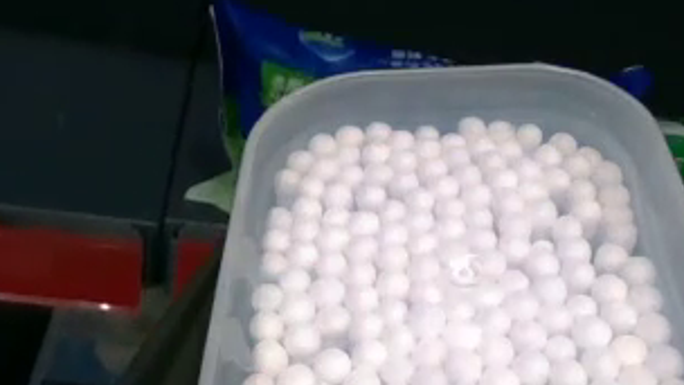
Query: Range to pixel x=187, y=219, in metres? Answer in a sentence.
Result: The distance between the lens and pixel x=187, y=219 is 0.367 metres.
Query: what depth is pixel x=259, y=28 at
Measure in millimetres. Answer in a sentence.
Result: Measured from the camera, pixel x=259, y=28 is 296 millimetres away.
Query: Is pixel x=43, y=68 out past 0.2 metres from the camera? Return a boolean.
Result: true
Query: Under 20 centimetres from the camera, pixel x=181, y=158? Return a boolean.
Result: false
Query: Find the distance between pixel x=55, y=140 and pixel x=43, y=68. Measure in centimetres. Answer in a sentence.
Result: The actual distance between pixel x=55, y=140 and pixel x=43, y=68 is close to 6.0 centimetres.
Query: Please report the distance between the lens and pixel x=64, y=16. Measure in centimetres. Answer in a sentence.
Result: The z-distance from the camera to pixel x=64, y=16 is 46.7 centimetres.
